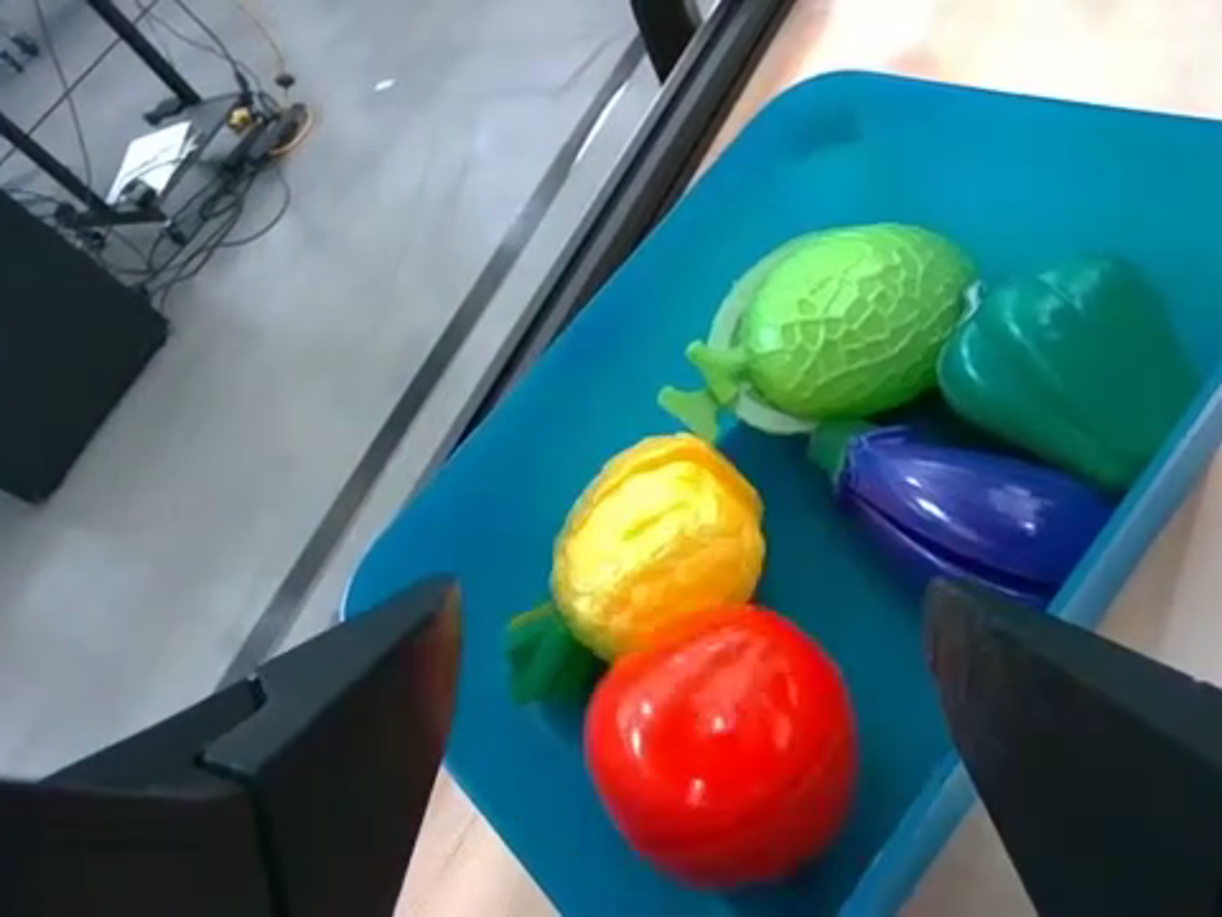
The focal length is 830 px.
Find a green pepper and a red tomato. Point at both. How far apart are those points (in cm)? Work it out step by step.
Green pepper: at (1073, 370), depth ~ 17.4 cm
Red tomato: at (721, 742), depth ~ 15.2 cm
Gap across the image ~ 10.5 cm
Depth gap = 17.4 - 15.2 = 2.2 cm
Total distance = sqrt(gap across the image**2 + depth gap**2) = sqrt(10.5**2 + 2.2**2) = 10.7 cm
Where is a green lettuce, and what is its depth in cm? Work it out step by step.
Location: (849, 322)
Opposite edges: (687, 359), (961, 298)
Size in the image = sqrt((961 - 687)**2 + (359 - 298)**2) = 281 px
Physical size ~ 6.9 cm
Distance from the camera = focal length * physical size / size in the image = 830 * 6.9 / 281 = 20.4 cm
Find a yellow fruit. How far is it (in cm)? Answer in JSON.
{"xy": [660, 541], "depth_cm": 18.8}
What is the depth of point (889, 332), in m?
0.201
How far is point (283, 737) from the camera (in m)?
0.064
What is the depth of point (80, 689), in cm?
163.3
